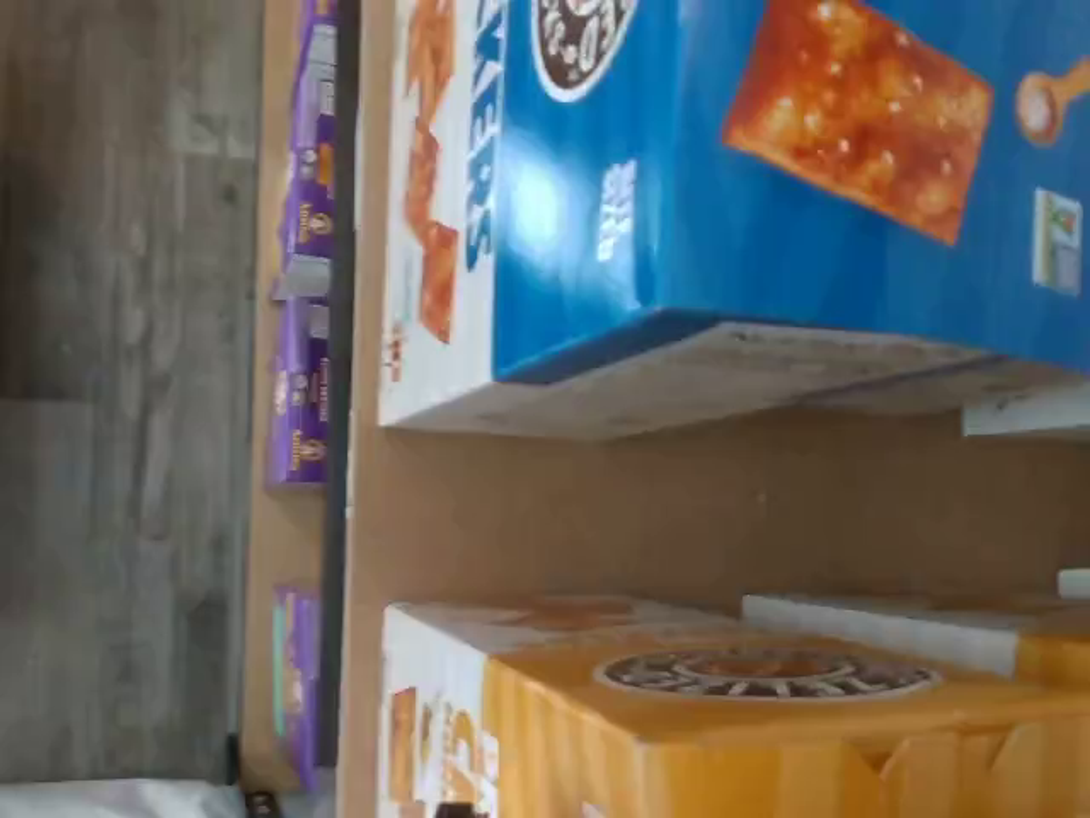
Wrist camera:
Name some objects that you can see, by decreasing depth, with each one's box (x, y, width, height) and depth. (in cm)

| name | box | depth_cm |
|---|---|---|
| purple snack box | [274, 586, 46, 205] | 78.9 |
| purple snack box | [274, 0, 63, 300] | 76.9 |
| purple snack box | [266, 298, 63, 188] | 75.3 |
| yellow cracker box | [743, 595, 347, 95] | 22.7 |
| blue cracker box | [380, 0, 710, 438] | 14.7 |

